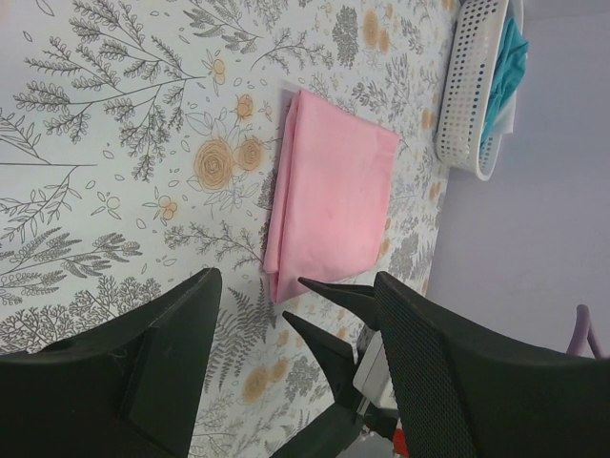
Tell me the distance from the camera to the spot at (479,183). Report lengths in mm.
Answer: approximately 866 millimetres
Please verify whether the lens is less than 560 millimetres from the spot at (123,135). Yes or no?
Answer: yes
How much farther off is the spot at (534,245) than the spot at (425,147)? Report lengths in mm.
Answer: approximately 124 millimetres
Can you tell how far the spot at (24,215) is from the camera? Report lengths in mm.
Answer: approximately 191 millimetres
How far is the spot at (566,292) from me, looking through this camera? Report lengths in mm.
Answer: approximately 791 millimetres
For this image, determine the depth of the spot at (488,244). Report lengths in mm.
Answer: approximately 866 millimetres
